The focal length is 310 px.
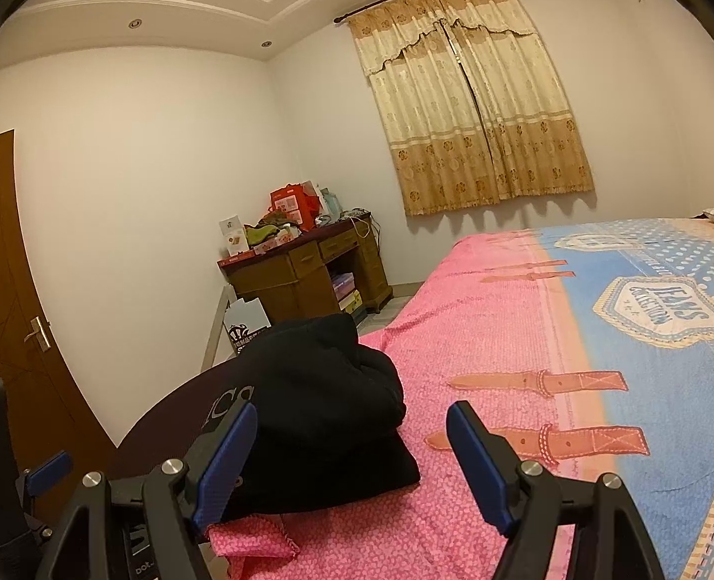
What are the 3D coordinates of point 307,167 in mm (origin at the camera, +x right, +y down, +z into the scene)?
(-428, -1092, 2573)

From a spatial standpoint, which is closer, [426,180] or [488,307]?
[488,307]

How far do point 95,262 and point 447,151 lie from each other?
227.6 cm

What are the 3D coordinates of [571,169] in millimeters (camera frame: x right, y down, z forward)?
(1465, -876, 1628)

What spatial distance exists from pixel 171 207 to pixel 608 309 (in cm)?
193.9

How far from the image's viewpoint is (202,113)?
170.9 centimetres

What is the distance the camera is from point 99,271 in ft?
3.63

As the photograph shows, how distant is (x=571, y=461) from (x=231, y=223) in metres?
1.95

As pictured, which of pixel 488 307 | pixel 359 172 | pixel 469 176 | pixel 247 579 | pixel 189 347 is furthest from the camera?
pixel 359 172

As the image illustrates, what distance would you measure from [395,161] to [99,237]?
79.64 inches

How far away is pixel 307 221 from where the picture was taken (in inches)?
88.21

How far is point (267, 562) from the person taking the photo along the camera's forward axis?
20.1 cm

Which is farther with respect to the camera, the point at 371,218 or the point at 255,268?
the point at 371,218

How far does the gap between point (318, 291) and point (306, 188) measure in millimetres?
956

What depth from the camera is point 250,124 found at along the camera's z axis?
208.1 cm

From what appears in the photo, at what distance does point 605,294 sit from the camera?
1.714 feet

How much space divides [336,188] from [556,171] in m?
1.76

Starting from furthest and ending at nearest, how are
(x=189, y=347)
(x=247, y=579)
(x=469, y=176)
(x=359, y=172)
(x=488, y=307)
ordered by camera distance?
(x=359, y=172), (x=469, y=176), (x=189, y=347), (x=488, y=307), (x=247, y=579)

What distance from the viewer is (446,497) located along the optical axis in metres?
0.24

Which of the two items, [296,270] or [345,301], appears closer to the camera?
[296,270]

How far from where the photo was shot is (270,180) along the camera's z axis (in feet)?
7.24

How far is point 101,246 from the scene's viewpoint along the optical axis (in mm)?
1123

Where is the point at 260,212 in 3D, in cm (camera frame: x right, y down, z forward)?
(-68.3, -56.9, 210.0)
